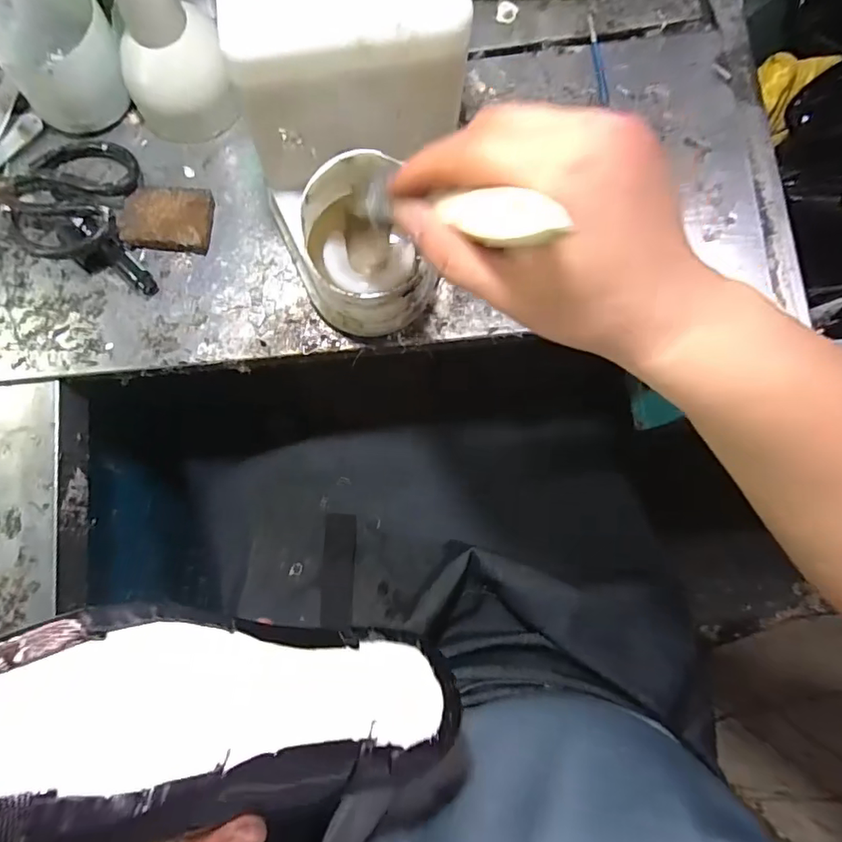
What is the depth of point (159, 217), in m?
0.399
